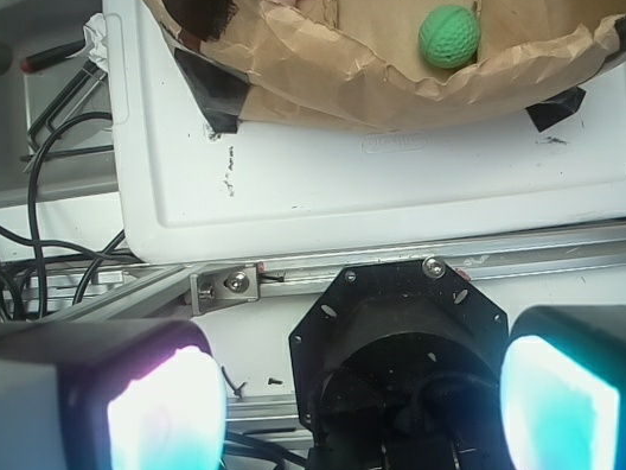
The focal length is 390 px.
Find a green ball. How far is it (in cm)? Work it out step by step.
Pixel: (451, 31)
Opposite edges: (449, 5), (449, 68)
Size in the image = 68 - 5 = 63 px
True size ≈ 4.0 cm
Distance = focal length · true size / size in the image = 390 · 4.0 / 63 = 24.8 cm
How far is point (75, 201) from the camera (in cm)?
30.2
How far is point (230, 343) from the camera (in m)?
0.290
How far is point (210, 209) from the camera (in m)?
0.289
